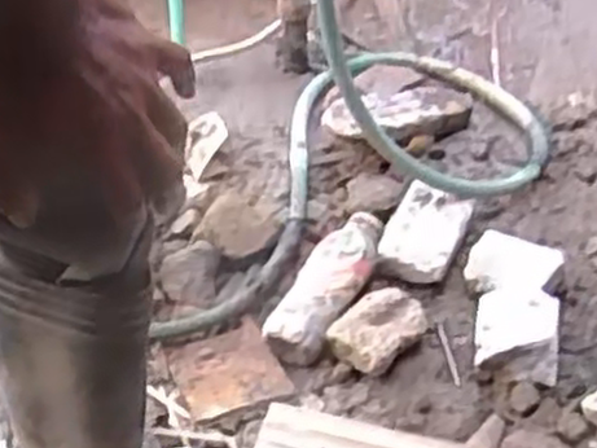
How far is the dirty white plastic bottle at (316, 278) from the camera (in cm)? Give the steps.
Endpoints: (374, 215), (278, 353)
True size ≈ 17.8 cm
Apparent size = √((374 - 278)² + (353 - 215)²) = 168 px
Focal length ≈ 980 px
Depth = focal length × true size / apparent size = 980 × 17.8 / 168 = 103.8 cm
